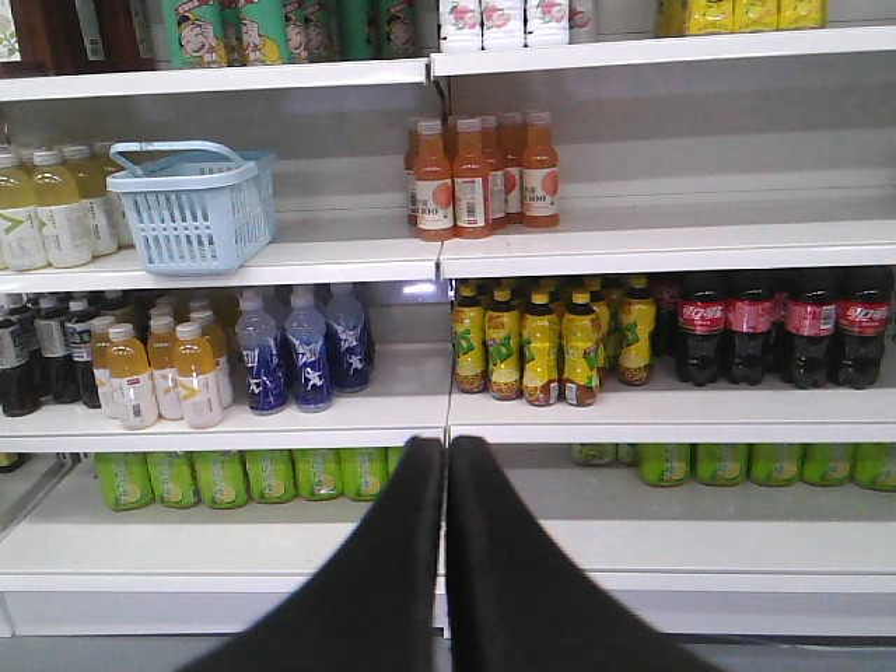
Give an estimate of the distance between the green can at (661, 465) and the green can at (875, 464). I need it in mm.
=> The distance is about 389 mm.
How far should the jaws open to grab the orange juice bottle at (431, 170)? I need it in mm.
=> Something like 58 mm.
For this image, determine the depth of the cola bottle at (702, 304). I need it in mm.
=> 1208 mm.
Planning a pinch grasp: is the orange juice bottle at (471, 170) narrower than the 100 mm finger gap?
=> Yes
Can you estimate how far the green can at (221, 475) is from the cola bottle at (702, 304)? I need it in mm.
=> ~970 mm
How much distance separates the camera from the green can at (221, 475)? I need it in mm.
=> Looks like 1388 mm.
